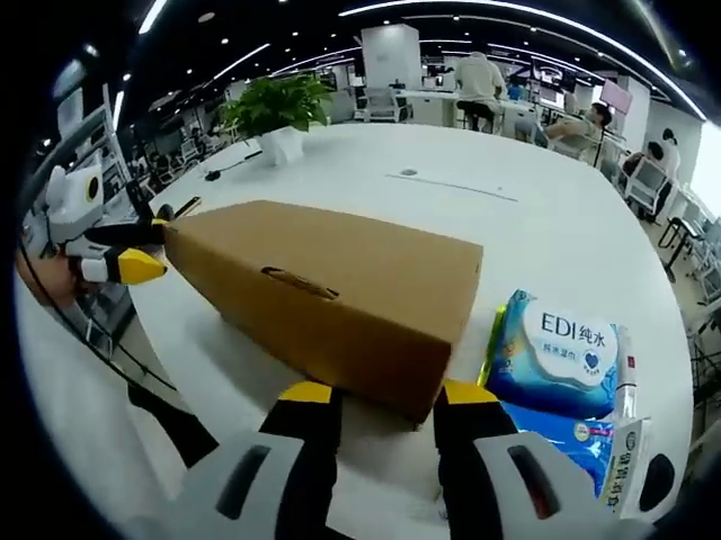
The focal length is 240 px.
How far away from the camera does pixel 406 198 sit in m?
0.434

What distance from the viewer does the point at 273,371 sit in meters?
0.223

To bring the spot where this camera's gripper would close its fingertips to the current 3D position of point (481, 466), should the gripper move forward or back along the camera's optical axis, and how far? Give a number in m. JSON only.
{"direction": "back", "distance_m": 0.082}

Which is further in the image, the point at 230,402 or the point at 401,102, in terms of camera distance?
the point at 401,102

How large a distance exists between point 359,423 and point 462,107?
2.721 meters

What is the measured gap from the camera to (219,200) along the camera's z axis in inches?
22.23

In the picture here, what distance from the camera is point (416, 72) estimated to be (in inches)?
139.44

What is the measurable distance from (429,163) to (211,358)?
2.011 ft

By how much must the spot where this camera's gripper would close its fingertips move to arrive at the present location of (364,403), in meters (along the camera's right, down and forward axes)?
(-0.025, 0.064, 0.070)

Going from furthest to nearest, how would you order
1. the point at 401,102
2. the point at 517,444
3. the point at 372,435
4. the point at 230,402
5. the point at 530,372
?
the point at 401,102 > the point at 230,402 > the point at 372,435 > the point at 530,372 > the point at 517,444

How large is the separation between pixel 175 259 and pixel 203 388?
16.1 centimetres

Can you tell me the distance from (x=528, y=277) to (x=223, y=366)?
16.14 inches

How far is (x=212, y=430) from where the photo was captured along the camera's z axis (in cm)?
17.0

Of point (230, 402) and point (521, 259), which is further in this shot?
point (521, 259)

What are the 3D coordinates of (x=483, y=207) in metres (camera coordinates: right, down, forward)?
(0.194, -0.125, 0.398)

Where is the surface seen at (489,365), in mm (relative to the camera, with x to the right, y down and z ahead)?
(108, 89, 204)

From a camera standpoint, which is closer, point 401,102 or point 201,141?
point 401,102

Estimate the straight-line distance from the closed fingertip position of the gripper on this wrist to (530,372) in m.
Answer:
0.111

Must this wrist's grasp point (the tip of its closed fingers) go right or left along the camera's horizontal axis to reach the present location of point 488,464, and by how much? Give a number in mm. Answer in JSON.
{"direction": "right", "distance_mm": 19}

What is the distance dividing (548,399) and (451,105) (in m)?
3.245

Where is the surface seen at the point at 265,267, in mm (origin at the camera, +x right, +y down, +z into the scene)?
(-51, -3, 98)

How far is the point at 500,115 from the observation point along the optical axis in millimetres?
1980

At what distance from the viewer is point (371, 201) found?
43.6 cm

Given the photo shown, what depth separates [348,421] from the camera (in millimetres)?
187

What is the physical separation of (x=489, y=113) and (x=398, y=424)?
271.1cm

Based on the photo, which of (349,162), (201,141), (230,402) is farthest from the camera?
(201,141)

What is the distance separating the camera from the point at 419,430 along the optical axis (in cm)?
17.5
